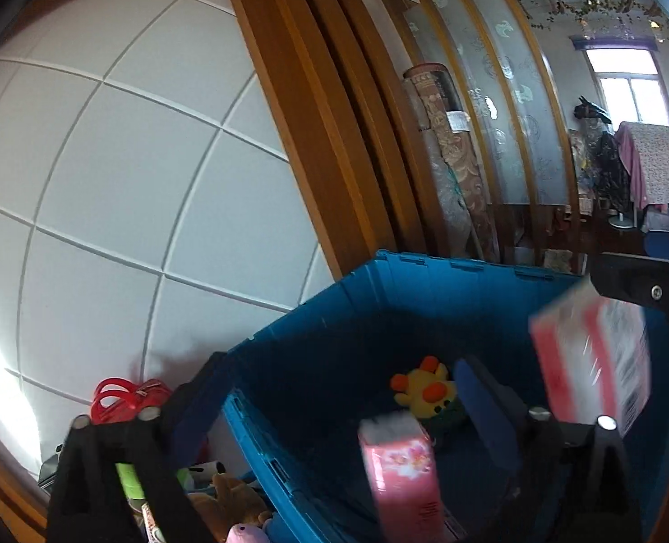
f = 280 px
* **the yellow plush duck z-depth:** 47.3 cm
* **line length pixel column 427, row 179 to pixel column 317, row 138:** 45.1 cm
* **depth reading for the blue plastic crate located at column 325, row 333:** 52.5 cm
* **depth reading for pixel column 266, row 362:** 46.3 cm
